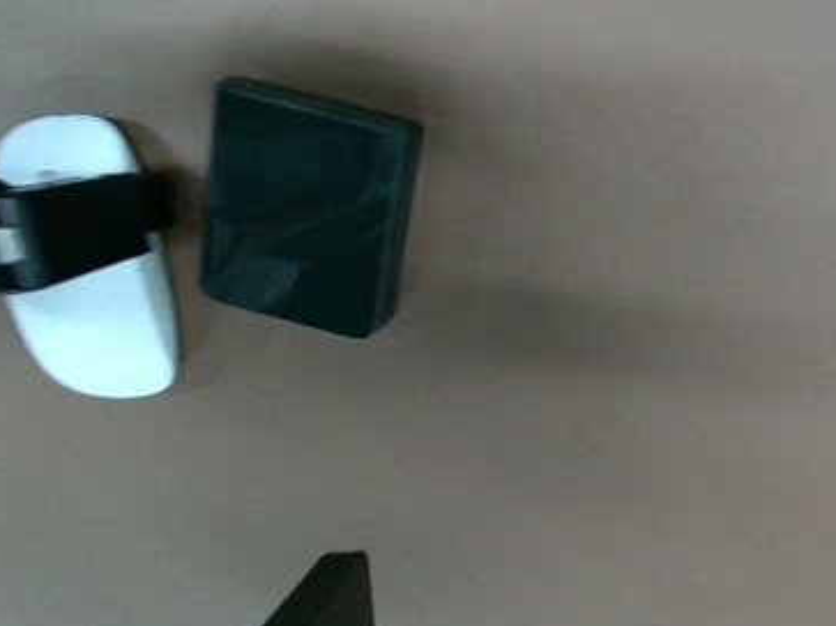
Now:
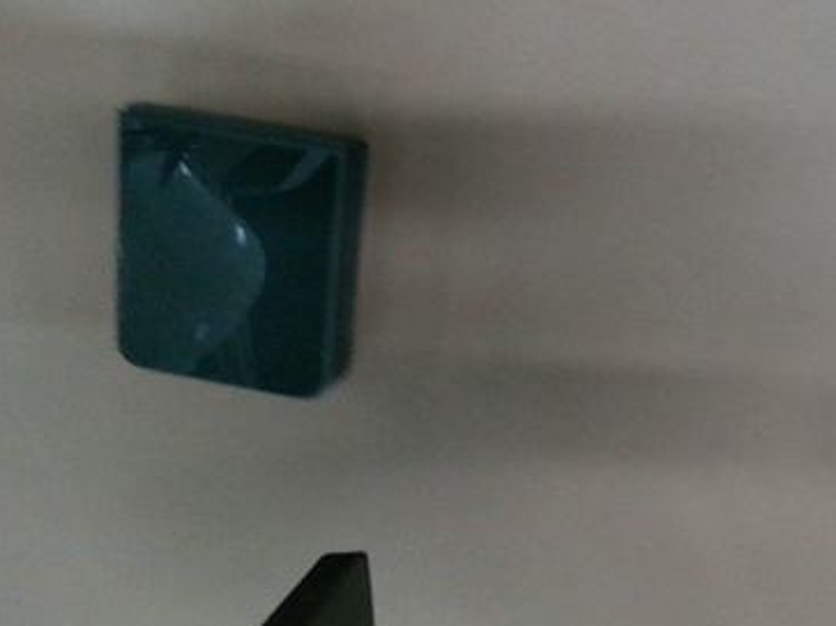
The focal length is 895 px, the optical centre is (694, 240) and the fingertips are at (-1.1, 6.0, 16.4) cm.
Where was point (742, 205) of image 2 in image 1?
[747, 174]
